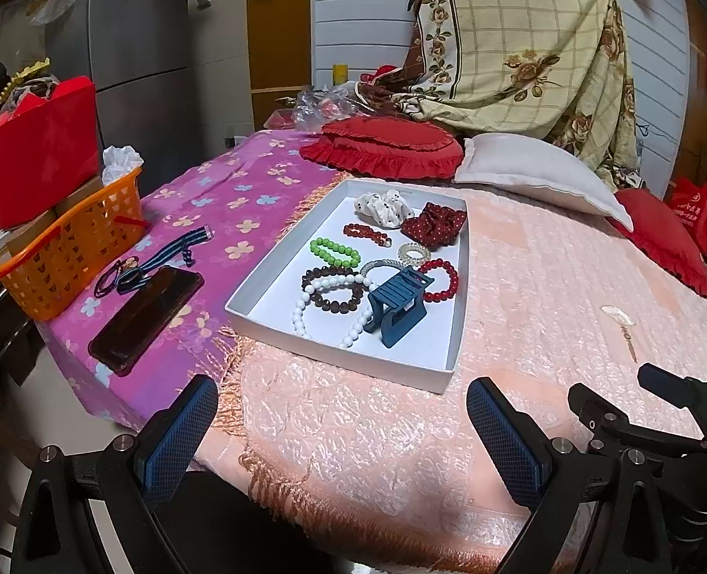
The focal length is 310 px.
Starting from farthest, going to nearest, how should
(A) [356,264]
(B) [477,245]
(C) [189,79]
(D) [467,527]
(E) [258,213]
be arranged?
(C) [189,79] → (E) [258,213] → (B) [477,245] → (A) [356,264] → (D) [467,527]

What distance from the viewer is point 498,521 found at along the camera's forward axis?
0.152m

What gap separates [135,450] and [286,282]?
283mm

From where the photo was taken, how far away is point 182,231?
0.437m

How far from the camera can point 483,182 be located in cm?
55.5

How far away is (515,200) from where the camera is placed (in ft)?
1.826

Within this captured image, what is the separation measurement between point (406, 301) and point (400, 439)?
11.0cm

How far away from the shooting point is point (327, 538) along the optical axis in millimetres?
156

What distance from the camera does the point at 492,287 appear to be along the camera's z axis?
0.343 metres

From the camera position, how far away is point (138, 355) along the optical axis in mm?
250

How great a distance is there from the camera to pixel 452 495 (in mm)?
172

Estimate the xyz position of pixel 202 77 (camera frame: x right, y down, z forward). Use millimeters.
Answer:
(-806, -1164, 1242)

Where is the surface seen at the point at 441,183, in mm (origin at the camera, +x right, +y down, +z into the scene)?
(180, -212, 586)

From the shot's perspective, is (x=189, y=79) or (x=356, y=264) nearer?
(x=356, y=264)

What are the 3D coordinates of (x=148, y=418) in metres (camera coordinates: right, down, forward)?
(-0.181, 0.115, 0.209)

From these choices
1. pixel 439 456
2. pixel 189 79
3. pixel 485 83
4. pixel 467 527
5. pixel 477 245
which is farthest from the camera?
pixel 189 79

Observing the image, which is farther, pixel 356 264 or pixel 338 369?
pixel 356 264

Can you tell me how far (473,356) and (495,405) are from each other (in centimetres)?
19.2

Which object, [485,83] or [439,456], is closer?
[439,456]

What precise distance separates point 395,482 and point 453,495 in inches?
1.72

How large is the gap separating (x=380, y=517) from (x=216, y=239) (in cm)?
40.5

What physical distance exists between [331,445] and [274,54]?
1.548m

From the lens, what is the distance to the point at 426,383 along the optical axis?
0.756ft
